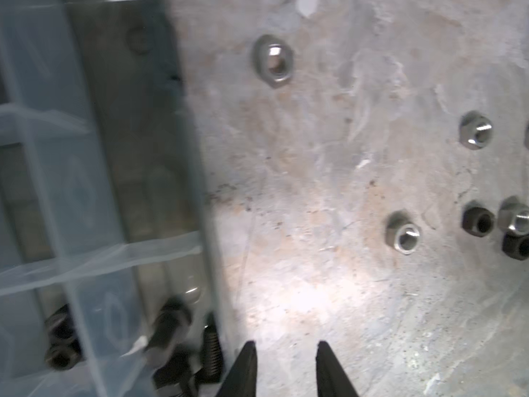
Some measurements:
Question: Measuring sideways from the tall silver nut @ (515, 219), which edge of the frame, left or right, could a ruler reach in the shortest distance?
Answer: Right

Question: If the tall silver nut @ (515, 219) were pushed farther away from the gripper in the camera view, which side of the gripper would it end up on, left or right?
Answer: Right

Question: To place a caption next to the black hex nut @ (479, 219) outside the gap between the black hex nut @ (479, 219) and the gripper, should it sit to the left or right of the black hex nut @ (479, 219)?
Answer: Right

